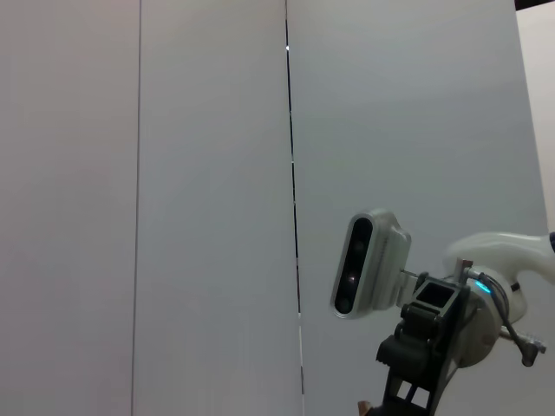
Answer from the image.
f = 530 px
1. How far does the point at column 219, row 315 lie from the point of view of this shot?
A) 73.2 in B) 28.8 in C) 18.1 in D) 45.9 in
B
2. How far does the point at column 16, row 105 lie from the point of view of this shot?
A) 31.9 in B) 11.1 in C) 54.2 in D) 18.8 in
D
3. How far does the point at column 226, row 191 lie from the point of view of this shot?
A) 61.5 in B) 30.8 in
B
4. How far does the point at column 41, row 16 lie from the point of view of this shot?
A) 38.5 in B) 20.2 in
B
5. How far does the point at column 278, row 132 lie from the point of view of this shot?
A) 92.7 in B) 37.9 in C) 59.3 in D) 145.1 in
B
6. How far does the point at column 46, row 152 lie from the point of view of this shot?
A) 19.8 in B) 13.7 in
A
